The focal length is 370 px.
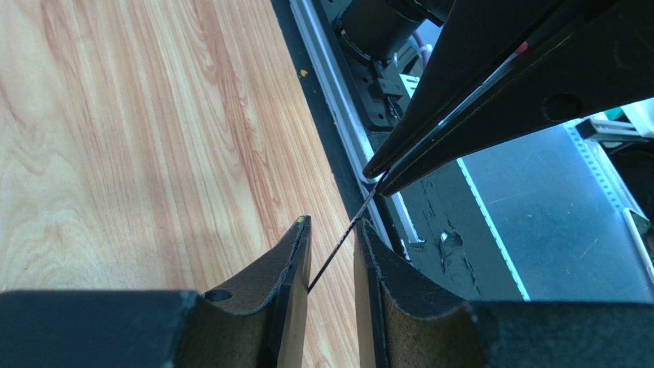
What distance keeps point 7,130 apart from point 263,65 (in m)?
0.168

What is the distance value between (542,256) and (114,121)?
398 millimetres

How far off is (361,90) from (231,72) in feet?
0.383

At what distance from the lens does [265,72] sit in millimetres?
289

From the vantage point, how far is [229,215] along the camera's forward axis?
8.61 inches

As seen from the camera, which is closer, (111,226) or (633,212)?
(111,226)

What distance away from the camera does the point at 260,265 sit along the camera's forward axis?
0.314 feet

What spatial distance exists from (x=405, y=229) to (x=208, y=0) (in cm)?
24.0

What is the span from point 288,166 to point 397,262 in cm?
17.1

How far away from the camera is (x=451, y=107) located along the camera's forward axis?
0.351 feet

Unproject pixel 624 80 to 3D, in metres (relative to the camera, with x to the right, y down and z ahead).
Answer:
(0.060, -0.021, 0.071)

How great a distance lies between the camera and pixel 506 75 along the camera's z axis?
90 mm

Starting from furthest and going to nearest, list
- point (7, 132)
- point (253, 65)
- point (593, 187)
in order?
point (593, 187) → point (253, 65) → point (7, 132)

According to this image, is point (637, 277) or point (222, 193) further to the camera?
point (637, 277)

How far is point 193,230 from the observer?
7.99 inches

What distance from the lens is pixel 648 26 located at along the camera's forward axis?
61 millimetres

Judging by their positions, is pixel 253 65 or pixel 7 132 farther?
pixel 253 65

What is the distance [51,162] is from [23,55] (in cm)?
6.6

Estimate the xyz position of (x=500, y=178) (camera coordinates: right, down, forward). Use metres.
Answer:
(0.193, -0.007, 0.400)

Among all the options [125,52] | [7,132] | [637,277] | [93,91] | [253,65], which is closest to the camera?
[7,132]

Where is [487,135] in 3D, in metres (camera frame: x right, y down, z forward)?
(0.046, -0.014, 0.104)

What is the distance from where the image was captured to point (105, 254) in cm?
17.6

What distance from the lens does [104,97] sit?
0.211m
